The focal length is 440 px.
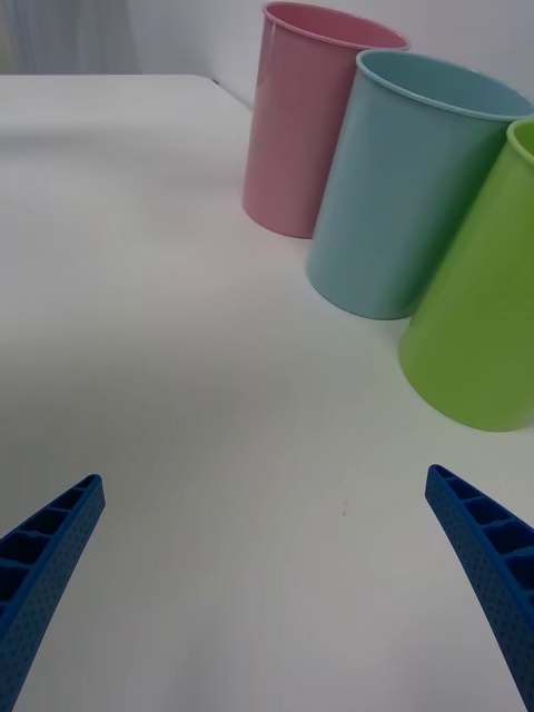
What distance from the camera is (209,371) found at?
393 millimetres

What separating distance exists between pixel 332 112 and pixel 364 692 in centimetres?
49.9

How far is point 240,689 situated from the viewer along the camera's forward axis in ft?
0.803

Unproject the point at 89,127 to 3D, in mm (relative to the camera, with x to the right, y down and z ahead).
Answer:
(-273, -367, 684)

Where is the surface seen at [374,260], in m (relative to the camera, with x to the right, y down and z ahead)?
(0.111, -0.098, 0.434)

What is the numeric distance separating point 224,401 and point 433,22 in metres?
0.518

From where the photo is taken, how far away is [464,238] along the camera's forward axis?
344 mm

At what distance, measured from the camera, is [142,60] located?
122.1 cm

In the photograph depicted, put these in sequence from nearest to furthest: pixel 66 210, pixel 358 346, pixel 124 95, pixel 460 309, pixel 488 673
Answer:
pixel 488 673 < pixel 460 309 < pixel 358 346 < pixel 66 210 < pixel 124 95

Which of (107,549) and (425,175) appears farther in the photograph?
(425,175)

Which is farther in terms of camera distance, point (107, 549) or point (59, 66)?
point (59, 66)

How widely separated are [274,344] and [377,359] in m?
0.107

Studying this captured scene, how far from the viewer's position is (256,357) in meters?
0.414

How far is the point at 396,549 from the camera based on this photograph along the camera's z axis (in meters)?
0.314

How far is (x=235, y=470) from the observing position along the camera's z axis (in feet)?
1.097

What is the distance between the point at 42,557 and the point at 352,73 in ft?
1.576

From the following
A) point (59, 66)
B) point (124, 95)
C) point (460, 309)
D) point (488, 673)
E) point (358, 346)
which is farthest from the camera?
point (59, 66)

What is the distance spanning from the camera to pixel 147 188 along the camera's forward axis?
59.0cm

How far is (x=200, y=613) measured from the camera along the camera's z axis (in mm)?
266

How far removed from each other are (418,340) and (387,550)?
0.629 feet

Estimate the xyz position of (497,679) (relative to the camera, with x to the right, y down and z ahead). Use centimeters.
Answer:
(14.7, 20.0, 27.1)

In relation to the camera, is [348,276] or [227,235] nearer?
[348,276]

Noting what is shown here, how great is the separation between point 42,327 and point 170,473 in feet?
0.604
